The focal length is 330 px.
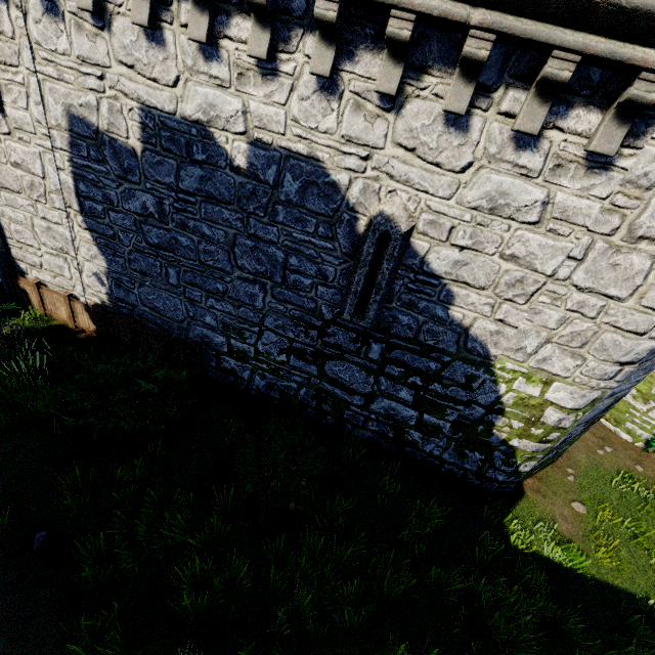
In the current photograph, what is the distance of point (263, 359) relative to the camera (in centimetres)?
820

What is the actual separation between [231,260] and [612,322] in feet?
23.4

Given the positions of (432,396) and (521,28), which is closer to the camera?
(521,28)

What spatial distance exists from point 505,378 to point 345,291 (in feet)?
12.0

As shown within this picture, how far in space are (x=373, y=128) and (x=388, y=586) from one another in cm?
795

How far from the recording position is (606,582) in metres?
7.04

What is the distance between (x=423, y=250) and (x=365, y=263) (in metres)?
1.03

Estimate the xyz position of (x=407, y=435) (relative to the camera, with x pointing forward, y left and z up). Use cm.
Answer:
(810, -199, -267)

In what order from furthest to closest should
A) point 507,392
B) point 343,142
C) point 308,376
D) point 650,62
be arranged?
point 308,376 → point 507,392 → point 343,142 → point 650,62

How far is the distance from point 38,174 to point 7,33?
2.44 m

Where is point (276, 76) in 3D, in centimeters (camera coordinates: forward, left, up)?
(509, 79, 390)

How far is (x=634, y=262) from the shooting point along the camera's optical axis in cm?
498

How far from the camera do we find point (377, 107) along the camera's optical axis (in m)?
4.93

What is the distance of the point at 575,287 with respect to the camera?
5.38m

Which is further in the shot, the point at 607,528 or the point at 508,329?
the point at 607,528

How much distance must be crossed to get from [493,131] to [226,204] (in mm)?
4687

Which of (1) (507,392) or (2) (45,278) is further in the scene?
(2) (45,278)

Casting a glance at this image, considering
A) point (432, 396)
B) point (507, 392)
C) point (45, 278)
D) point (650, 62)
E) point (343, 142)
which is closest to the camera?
point (650, 62)

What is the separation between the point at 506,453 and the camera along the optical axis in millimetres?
7523

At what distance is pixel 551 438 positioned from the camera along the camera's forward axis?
23.3ft

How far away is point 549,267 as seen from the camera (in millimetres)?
5348

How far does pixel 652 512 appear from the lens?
8875 mm

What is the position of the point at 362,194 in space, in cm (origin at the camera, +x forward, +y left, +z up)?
(560, -60, 227)
